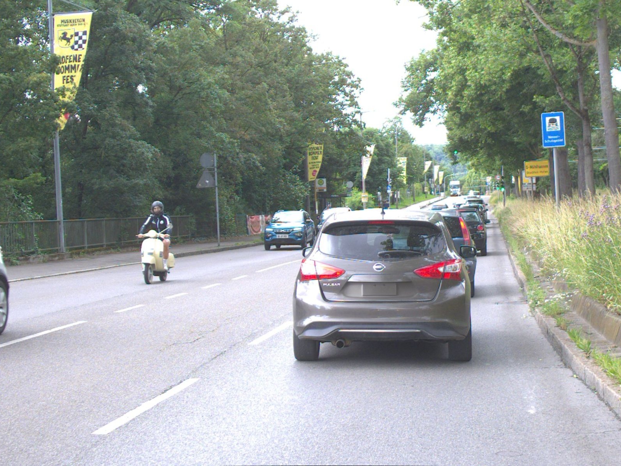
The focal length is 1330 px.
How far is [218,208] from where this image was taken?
61.3 meters

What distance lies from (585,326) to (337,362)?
3.20 meters

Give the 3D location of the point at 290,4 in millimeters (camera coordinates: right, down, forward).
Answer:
(-1225, -13665, 79863)

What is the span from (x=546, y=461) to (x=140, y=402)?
365 cm

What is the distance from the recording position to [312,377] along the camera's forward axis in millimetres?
12076

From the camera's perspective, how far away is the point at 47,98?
37.6 metres

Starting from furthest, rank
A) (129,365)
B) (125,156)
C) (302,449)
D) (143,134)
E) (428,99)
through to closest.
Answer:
(428,99) → (125,156) → (143,134) → (129,365) → (302,449)

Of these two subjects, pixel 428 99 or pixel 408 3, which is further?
pixel 428 99

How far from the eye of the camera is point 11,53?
38505 mm

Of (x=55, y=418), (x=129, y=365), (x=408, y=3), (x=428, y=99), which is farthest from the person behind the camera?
(x=428, y=99)

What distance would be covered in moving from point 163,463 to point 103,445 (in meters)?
0.73

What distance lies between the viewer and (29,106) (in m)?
37.4

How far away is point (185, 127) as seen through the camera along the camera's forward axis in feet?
174

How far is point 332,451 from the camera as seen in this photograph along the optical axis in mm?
8429

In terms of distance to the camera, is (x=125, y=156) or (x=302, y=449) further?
(x=125, y=156)

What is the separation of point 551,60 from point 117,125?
50.5ft

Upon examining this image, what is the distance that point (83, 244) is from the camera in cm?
4232

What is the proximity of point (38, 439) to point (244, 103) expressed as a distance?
51355 millimetres

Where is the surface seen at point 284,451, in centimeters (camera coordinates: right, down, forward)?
(-17, 139, 855)

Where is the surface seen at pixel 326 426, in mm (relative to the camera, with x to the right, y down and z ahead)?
(110, 1343, 9322)

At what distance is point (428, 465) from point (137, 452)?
1.86 metres

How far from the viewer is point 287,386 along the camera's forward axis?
1151 centimetres

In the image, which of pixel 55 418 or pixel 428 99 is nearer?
pixel 55 418
